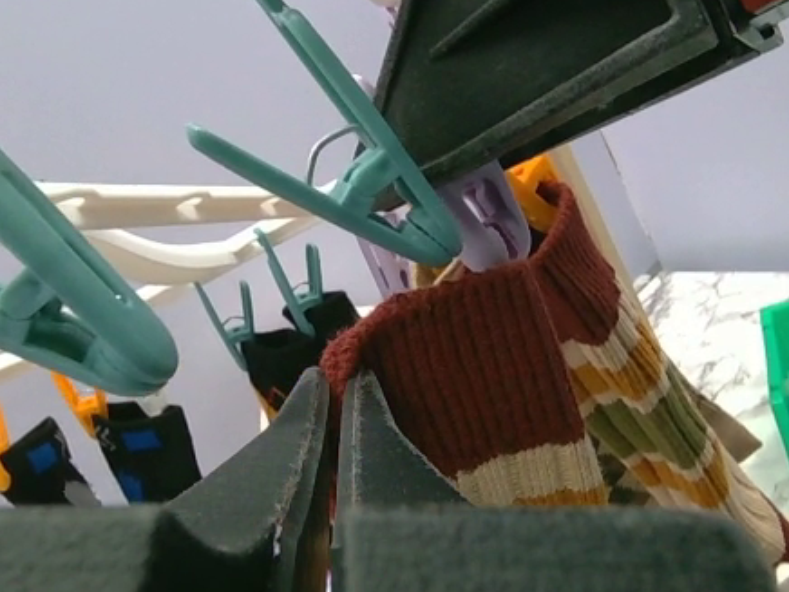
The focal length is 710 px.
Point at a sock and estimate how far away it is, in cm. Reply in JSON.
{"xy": [149, 451], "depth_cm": 45.8}
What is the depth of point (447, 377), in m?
0.154
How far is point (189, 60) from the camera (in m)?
0.678
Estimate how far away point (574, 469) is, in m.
0.161
